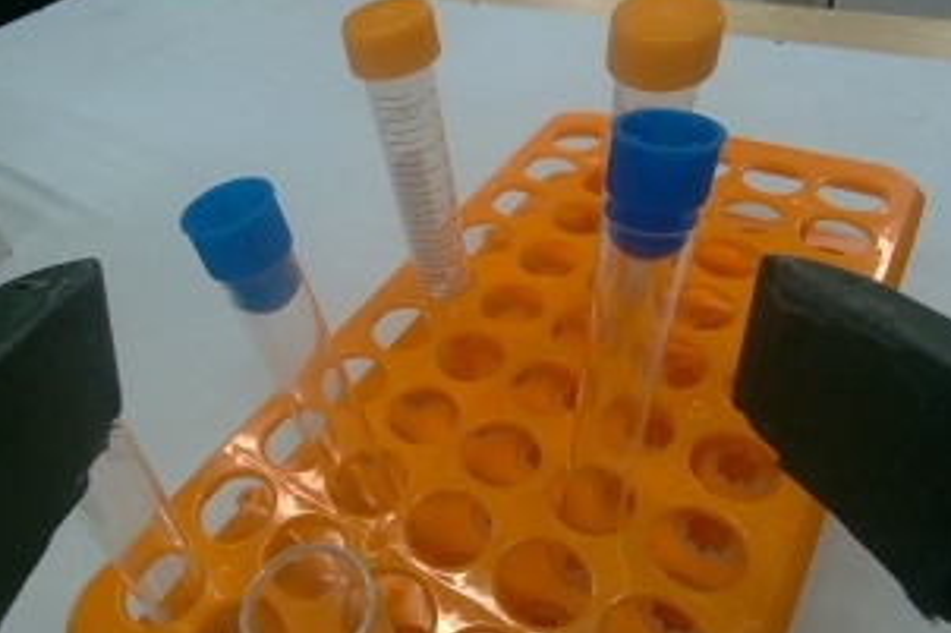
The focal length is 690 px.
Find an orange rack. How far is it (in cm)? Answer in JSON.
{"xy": [514, 593], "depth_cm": 13.9}
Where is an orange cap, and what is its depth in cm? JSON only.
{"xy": [669, 20], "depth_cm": 13.0}
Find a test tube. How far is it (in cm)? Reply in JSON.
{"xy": [388, 33], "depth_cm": 14.6}
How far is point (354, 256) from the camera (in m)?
0.30
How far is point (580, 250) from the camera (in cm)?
20.9
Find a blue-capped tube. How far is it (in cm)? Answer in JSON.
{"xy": [237, 228], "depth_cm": 10.7}
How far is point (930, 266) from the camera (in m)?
0.25
